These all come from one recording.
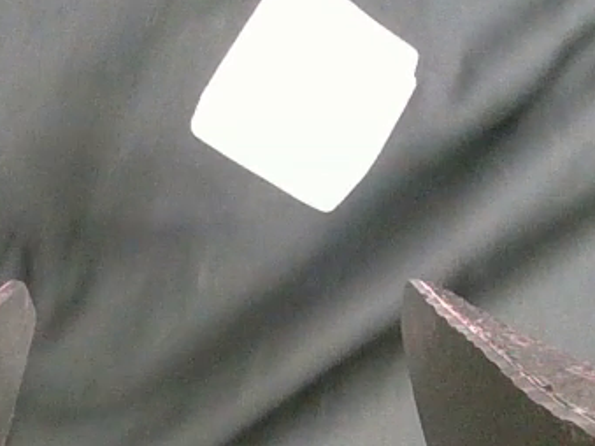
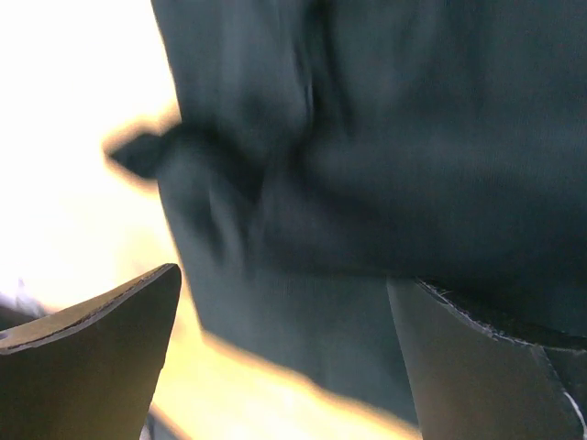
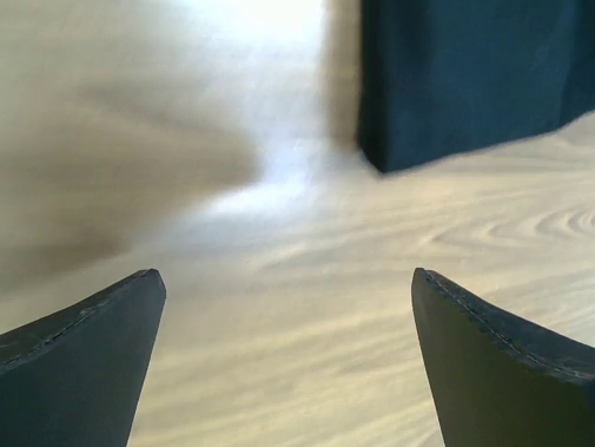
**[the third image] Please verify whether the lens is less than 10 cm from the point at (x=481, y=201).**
nope

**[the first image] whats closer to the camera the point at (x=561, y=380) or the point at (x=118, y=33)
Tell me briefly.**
The point at (x=561, y=380) is nearer.

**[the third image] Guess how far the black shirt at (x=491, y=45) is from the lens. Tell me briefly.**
About 20 cm.

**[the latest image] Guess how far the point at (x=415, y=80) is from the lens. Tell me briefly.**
I'd say 19 cm.

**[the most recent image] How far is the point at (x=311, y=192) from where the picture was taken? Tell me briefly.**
Roughly 19 cm from the viewpoint.

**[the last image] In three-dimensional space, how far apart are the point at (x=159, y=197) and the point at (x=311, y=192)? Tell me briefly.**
Roughly 6 cm.

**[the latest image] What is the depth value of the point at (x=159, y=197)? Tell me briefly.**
Roughly 16 cm.

